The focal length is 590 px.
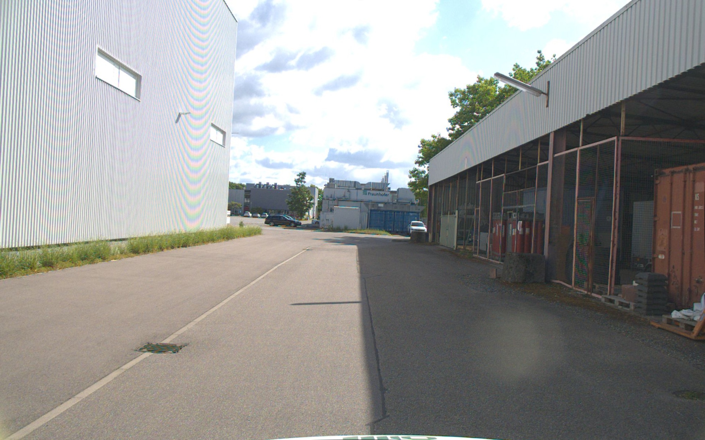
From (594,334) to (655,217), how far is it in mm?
4553

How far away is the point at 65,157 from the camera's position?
18.5 metres

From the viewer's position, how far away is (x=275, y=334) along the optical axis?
317 inches

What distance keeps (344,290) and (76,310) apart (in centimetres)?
549

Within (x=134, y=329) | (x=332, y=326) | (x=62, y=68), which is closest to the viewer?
(x=134, y=329)

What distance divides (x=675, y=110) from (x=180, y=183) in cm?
2278

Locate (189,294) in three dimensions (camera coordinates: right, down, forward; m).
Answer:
(-3.27, 1.45, 11.50)

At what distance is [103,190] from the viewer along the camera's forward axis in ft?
70.5

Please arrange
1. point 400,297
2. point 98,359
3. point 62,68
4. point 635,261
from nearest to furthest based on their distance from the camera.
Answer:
point 98,359 → point 400,297 → point 635,261 → point 62,68

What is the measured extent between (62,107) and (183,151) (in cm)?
1277

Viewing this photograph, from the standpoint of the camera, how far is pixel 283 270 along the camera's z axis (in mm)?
17410

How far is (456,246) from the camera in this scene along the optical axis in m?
32.0

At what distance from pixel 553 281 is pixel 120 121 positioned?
16.7 metres

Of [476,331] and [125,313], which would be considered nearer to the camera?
[476,331]

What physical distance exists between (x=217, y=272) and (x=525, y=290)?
7.87 metres

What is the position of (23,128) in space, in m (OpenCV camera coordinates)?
(-9.14, -2.30, 16.17)

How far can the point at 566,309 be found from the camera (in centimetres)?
1073

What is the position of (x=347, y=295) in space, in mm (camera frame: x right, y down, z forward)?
(-220, 1528, 11991)

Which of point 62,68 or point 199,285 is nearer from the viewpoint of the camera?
point 199,285

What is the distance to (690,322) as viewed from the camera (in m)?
8.77

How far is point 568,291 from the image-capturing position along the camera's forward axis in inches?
531

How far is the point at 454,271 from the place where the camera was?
18.6 m

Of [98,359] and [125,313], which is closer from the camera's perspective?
[98,359]
